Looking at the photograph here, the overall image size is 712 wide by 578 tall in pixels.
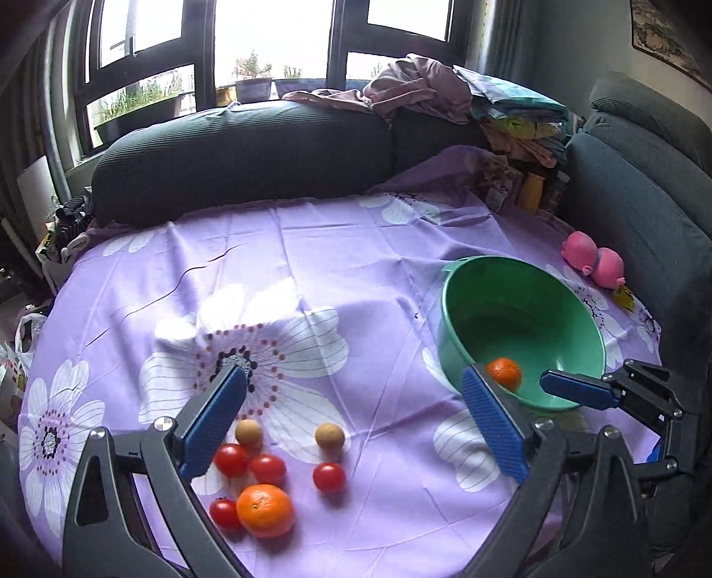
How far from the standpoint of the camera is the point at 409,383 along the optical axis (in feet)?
0.76

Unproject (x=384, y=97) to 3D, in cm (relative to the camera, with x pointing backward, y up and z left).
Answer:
(-51.4, 45.0, -6.3)

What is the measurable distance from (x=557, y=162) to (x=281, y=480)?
3.043 ft

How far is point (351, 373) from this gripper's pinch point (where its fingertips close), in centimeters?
13.0

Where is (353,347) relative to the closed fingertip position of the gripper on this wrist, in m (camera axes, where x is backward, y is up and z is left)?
(-0.138, -0.022, 0.004)

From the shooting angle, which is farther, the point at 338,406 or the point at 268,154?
the point at 268,154

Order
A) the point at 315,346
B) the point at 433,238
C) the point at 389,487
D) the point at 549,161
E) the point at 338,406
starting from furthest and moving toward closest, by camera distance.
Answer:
1. the point at 549,161
2. the point at 433,238
3. the point at 315,346
4. the point at 338,406
5. the point at 389,487

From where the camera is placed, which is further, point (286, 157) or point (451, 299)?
point (286, 157)

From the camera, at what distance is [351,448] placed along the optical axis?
0.693 feet

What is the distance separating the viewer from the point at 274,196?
1.759 feet

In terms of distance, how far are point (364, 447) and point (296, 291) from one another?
18.8cm

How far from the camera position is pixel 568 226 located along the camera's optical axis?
23.08 inches

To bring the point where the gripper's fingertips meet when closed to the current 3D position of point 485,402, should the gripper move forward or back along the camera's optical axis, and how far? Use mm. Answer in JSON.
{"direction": "back", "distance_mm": 42}

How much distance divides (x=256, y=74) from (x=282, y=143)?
2.725ft

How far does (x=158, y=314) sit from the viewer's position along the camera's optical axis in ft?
0.94

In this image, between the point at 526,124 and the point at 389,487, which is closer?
the point at 389,487

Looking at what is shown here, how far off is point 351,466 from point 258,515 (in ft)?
0.30

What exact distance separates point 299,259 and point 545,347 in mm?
361

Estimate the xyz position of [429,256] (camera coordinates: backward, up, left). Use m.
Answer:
(-0.407, 0.053, -0.111)

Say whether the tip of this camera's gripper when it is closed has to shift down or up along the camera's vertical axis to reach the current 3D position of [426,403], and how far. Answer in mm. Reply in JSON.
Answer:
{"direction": "down", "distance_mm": 63}

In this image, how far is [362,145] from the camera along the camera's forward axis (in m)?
0.55

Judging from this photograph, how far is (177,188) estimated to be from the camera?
460mm

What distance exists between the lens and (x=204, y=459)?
0.07m

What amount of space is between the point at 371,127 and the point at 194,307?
0.52 meters

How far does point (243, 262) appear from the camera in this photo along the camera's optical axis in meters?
0.37

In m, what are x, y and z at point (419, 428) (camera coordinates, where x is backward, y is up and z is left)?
(-0.212, -0.120, -0.055)

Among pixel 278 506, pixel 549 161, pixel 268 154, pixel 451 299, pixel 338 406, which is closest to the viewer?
pixel 278 506
